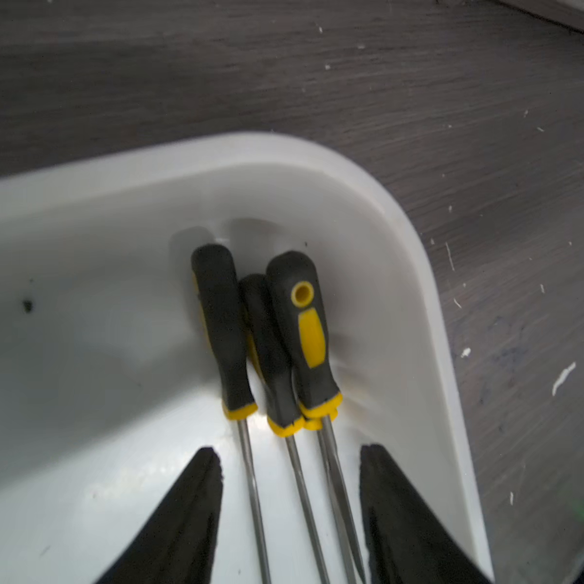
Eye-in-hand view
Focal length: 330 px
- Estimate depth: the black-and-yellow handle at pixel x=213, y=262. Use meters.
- 0.097 meters.
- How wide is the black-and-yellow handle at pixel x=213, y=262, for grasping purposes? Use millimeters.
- 12 millimeters.
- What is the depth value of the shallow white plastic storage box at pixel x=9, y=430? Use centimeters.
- 9.7 centimeters.
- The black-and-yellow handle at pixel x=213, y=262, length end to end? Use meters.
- 0.056 meters.
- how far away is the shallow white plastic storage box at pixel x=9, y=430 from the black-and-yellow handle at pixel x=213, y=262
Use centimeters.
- 7.7 centimeters.
